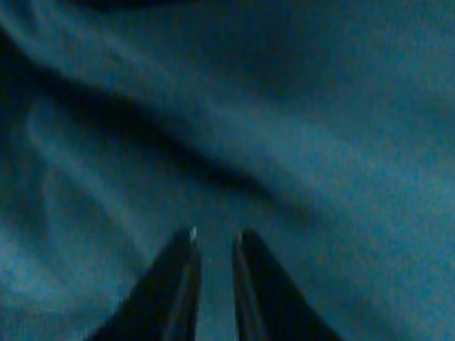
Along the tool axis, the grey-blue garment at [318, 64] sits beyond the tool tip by 2.0 inches.
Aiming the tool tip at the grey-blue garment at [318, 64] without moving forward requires 1.2 inches to the right and 1.3 inches up.
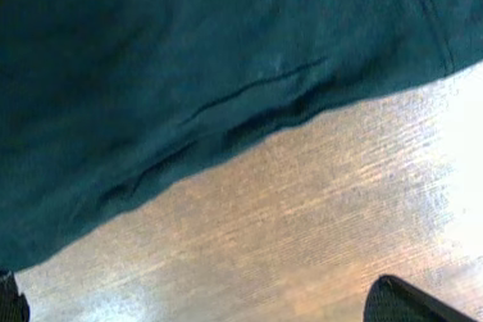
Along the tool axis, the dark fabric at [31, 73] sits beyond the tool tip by 6.1 inches.
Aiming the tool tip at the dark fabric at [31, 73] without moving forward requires 3.5 inches to the left and 0.9 inches up.
